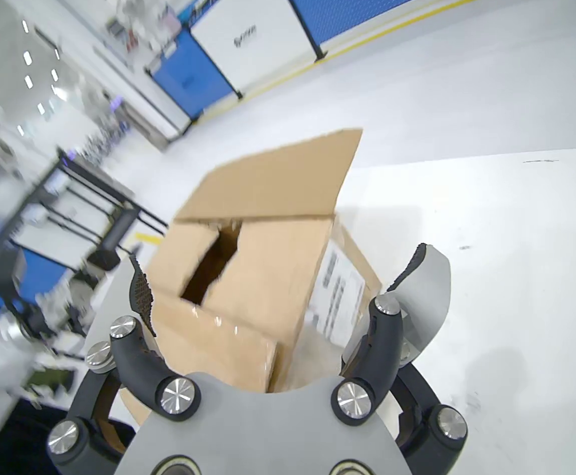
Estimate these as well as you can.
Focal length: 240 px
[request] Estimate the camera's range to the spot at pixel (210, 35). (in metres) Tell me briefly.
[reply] Roughly 2.824 meters.
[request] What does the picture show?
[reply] A two-fingered gripper is held over a partly open cardboard box on a white surface.
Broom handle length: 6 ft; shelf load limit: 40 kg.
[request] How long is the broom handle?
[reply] The broom handle is 6 ft long.
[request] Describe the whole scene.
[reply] A brown cardboard box with one flap raised sits on a white tabletop, in front of a gripper with two dark-jointed fingers. Behind it is a bright indoor space with a pale floor, a yellow line and blue and white panels. The left side of the background is blurry, with dark metal framework and equipment.
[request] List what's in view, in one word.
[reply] Box
